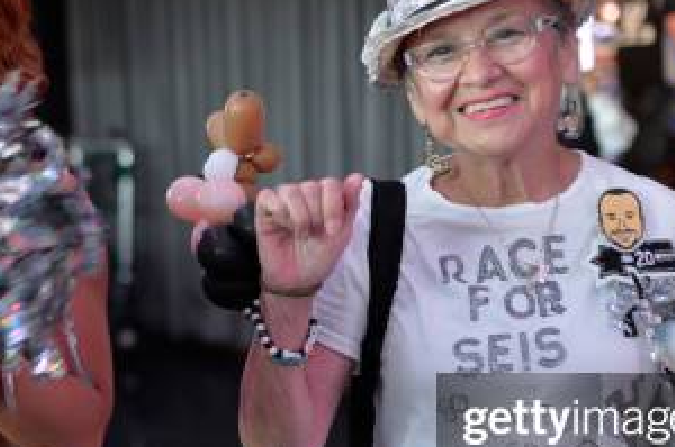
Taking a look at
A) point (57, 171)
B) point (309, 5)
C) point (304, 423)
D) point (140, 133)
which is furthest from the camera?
point (140, 133)

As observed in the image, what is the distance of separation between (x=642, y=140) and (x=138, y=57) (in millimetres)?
2873

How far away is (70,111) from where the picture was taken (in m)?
7.45

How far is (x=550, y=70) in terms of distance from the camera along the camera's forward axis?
119cm

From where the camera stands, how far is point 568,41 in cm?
123

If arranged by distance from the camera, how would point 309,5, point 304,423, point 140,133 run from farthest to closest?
point 140,133 > point 309,5 > point 304,423

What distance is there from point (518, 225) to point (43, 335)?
0.50m

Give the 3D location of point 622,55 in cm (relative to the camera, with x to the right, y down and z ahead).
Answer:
(148, -88, 626)

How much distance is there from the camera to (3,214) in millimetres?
921

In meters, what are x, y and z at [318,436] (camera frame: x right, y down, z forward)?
(-0.02, 0.21, 1.17)

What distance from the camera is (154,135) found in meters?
6.87

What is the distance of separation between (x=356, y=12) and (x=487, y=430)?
4632 millimetres

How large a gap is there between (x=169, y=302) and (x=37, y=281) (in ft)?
19.9

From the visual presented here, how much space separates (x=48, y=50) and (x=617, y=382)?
6548 millimetres

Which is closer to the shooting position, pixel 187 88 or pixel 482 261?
pixel 482 261

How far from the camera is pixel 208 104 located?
652cm

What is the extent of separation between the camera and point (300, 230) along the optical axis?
3.35ft

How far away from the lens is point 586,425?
3.76ft

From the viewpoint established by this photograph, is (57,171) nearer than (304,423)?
Yes

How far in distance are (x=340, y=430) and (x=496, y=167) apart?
3779 mm

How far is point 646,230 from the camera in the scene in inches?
46.9

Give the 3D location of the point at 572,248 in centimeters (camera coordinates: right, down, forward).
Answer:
(23, 2, 119)
